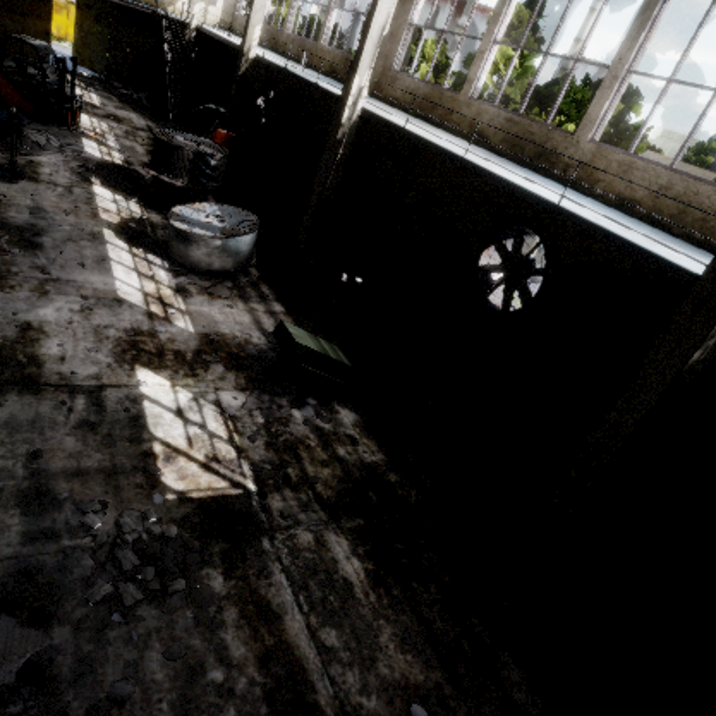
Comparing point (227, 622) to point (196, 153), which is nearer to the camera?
point (227, 622)

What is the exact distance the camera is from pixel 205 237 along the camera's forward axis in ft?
38.0

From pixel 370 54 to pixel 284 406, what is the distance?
905 cm

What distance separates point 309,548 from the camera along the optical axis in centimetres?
661

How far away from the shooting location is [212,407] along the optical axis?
8.23 m

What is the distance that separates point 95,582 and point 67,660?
0.76 meters

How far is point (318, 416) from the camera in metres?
9.01

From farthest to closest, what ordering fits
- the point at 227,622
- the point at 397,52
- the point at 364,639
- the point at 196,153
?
the point at 397,52 > the point at 196,153 > the point at 364,639 > the point at 227,622

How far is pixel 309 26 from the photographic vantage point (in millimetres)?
56040

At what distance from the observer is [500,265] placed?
1317 cm

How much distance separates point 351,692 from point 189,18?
30701 mm

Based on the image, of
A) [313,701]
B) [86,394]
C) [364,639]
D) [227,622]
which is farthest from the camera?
[86,394]

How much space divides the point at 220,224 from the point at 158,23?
24.0 metres

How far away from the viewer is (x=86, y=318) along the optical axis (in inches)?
358

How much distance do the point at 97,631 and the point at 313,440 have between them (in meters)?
4.17

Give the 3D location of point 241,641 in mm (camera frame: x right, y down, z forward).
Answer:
(-1166, 2800, 5303)

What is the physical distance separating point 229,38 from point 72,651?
1014 inches

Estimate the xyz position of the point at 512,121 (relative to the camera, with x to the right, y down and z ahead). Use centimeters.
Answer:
(350, -547, 1319)

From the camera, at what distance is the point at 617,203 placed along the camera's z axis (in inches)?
432

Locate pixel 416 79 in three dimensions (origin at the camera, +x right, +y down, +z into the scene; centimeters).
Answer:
(163, -810, 1638)

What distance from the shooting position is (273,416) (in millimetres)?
8592

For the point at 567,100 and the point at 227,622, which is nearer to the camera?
the point at 227,622

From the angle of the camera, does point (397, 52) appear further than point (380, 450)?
Yes
